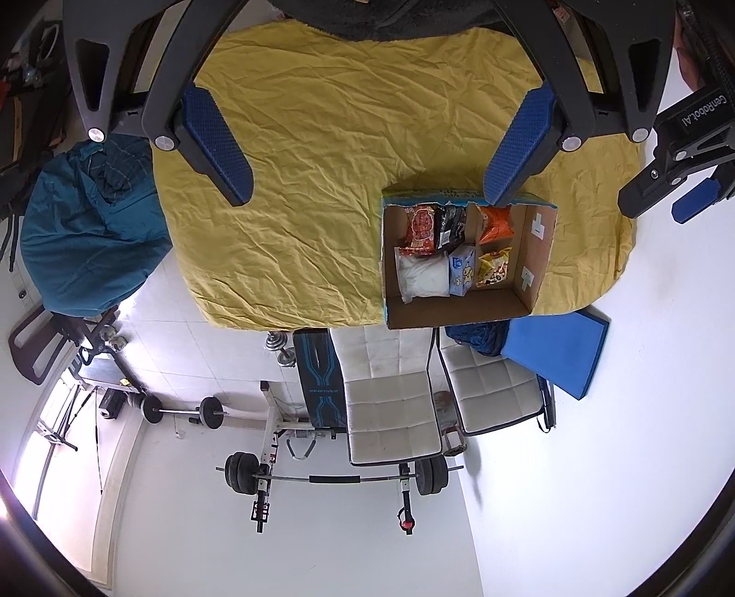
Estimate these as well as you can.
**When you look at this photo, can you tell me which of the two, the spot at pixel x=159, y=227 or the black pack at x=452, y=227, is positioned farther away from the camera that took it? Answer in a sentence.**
It's the spot at pixel x=159, y=227.

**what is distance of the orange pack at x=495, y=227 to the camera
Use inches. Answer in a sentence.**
I'd say 19.8 inches.

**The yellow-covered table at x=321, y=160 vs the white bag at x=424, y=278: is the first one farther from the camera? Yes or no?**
No.

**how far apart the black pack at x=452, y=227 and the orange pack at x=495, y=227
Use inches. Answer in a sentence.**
The distance is about 3.4 inches.

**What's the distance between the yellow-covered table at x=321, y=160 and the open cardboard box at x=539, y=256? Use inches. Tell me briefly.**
Best guess: 18.7 inches.

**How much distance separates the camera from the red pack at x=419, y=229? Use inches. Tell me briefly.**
Approximately 20.5 inches.

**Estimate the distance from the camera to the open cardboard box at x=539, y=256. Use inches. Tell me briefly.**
Depth: 20.3 inches.

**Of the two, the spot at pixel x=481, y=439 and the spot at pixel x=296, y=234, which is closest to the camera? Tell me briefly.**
Going with the spot at pixel x=296, y=234.

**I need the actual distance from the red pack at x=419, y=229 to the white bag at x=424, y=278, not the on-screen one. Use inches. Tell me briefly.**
Roughly 3.8 inches in a straight line.

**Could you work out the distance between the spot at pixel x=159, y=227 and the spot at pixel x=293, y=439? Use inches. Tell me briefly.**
75.9 inches or so.

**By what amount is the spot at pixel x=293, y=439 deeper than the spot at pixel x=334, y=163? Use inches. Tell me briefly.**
by 60.1 inches

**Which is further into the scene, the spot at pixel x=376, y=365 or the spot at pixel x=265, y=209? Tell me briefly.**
Probably the spot at pixel x=376, y=365.

